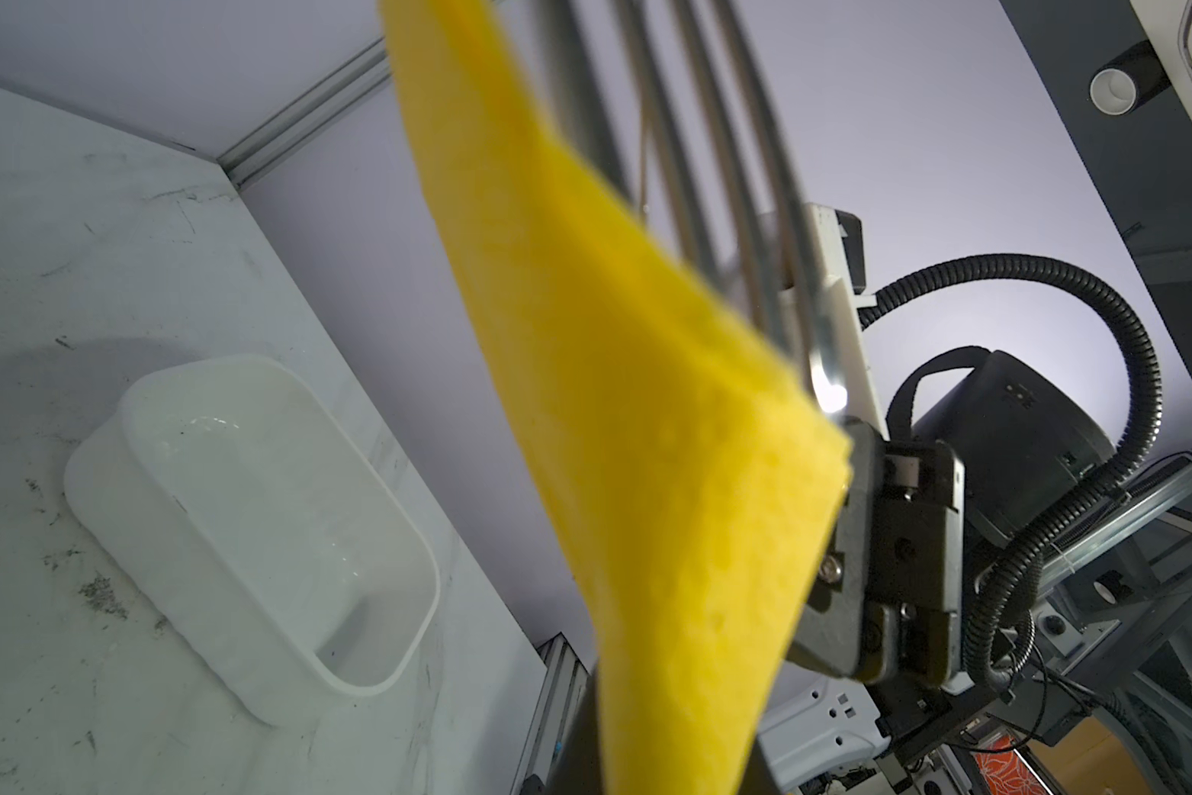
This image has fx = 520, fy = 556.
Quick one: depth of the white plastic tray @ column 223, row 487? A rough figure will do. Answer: 0.39 meters.
